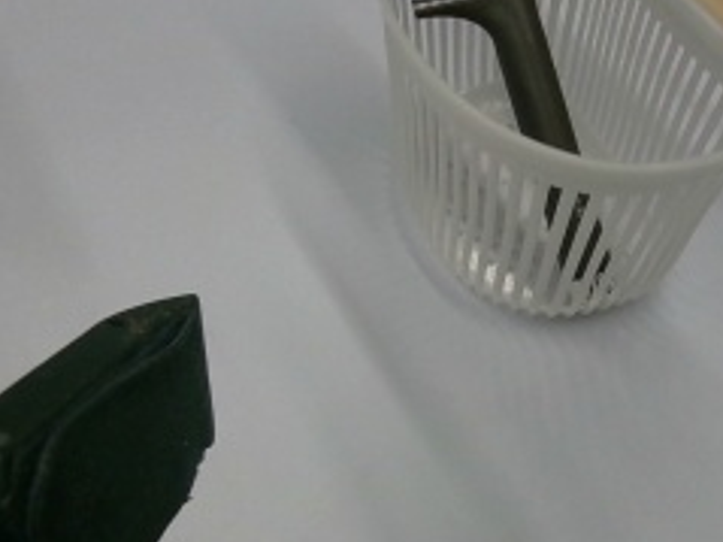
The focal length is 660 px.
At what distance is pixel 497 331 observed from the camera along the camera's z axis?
24.2 centimetres

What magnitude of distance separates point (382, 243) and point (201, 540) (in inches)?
4.92

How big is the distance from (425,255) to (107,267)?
0.124 meters

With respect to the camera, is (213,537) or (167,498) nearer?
(167,498)

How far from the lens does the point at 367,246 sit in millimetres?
269

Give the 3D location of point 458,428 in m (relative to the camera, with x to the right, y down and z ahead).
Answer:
(0.034, 0.054, 0.223)

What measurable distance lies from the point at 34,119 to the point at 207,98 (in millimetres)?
76

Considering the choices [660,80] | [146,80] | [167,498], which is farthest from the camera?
[146,80]

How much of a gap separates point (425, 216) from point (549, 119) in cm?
6.2

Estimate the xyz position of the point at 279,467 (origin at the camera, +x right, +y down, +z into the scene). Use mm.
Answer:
(-26, 65, 223)

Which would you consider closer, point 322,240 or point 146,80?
point 322,240

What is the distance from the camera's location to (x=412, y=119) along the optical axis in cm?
21.5

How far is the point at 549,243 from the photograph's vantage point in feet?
0.655

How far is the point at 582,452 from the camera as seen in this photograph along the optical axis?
213mm

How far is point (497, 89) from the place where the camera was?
0.294m

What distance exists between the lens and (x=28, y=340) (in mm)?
260

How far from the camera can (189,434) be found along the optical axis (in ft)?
0.273

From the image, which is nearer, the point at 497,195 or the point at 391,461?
the point at 497,195

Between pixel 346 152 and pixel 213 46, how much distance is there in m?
0.101

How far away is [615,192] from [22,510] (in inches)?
5.88

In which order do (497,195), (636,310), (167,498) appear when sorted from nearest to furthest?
1. (167,498)
2. (497,195)
3. (636,310)

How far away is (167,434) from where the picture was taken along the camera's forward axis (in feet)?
0.259

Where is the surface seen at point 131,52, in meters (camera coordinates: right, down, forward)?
(-0.112, -0.108, 0.348)
